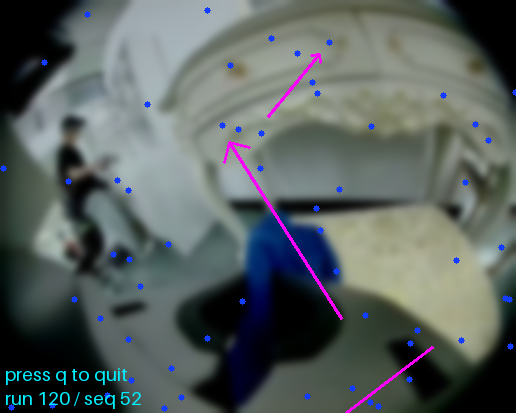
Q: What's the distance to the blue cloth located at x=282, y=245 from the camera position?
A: 11 centimetres.
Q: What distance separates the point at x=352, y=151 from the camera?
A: 46 centimetres.
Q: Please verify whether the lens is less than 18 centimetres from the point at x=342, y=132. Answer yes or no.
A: No.
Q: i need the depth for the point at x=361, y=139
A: 41 centimetres.
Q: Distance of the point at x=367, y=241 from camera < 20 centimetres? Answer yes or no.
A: Yes.
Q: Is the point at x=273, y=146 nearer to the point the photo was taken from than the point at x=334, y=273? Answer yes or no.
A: No.
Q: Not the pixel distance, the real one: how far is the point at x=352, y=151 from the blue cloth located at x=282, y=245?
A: 63 centimetres.
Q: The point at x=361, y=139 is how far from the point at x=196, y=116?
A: 64 centimetres.
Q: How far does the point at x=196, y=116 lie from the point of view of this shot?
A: 20 centimetres.
